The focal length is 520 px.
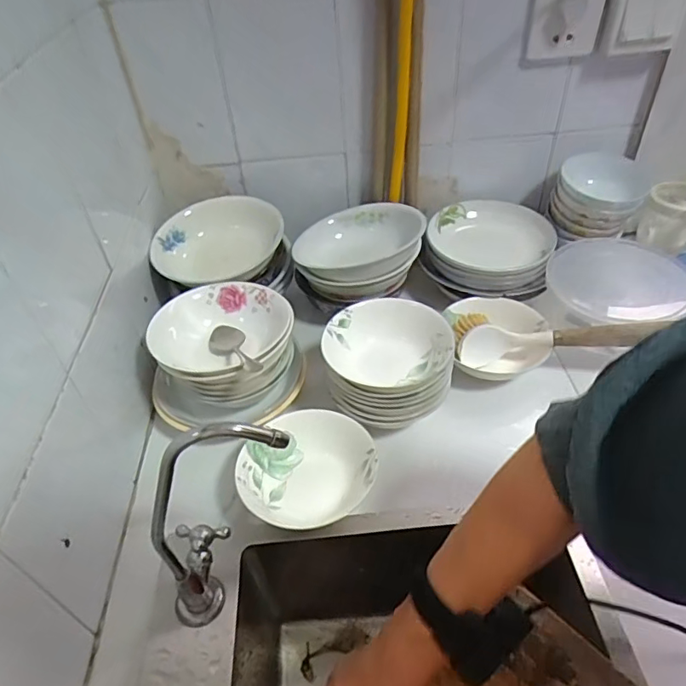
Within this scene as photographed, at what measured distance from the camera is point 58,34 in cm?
50.4

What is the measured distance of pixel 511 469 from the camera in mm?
371

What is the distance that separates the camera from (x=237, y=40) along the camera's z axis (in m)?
0.657

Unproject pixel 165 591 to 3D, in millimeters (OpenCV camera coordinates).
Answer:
(-162, 227, 473)

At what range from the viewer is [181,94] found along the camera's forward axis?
0.697 metres

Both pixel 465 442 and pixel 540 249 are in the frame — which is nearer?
pixel 465 442

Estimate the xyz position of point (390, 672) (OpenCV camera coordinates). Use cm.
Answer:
(3.4, 23.9, 37.5)

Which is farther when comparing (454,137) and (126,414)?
(454,137)

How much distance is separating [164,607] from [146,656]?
4.1 cm

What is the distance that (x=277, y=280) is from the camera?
0.731 m

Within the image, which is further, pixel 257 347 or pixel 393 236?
pixel 393 236

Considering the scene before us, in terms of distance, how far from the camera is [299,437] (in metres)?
0.567

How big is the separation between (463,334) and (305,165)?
0.345 metres

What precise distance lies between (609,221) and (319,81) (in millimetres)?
439

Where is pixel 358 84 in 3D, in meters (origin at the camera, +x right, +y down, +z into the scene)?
(0.021, -0.339, 0.679)

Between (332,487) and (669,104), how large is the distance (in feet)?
2.090

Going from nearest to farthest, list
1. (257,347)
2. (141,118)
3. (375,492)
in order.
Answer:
(375,492)
(257,347)
(141,118)

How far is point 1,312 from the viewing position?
0.588m

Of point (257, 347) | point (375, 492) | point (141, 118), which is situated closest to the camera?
point (375, 492)

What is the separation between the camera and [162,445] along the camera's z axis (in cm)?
61.5

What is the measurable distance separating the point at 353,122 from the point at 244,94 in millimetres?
152

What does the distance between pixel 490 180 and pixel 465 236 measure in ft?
0.522

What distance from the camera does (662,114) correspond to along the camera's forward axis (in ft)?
2.214
